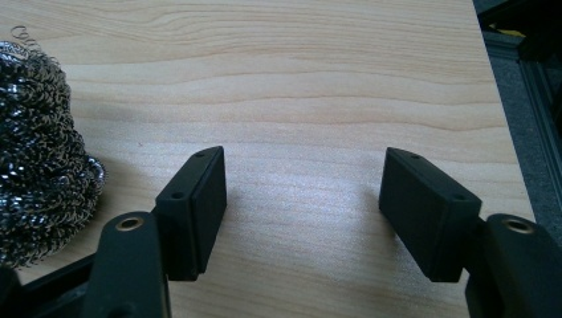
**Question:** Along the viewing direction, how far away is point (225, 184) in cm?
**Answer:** Around 11.2 centimetres

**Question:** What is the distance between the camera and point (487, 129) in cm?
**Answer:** Around 12.5 centimetres

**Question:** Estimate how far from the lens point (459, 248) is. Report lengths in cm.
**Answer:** Around 6.8 centimetres

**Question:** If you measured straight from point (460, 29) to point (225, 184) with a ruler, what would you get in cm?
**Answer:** Around 15.2 centimetres

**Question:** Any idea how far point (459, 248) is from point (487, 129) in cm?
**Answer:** Around 8.3 centimetres

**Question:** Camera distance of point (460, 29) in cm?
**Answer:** Around 15.8 centimetres

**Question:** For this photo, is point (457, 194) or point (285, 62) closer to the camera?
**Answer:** Point (457, 194)

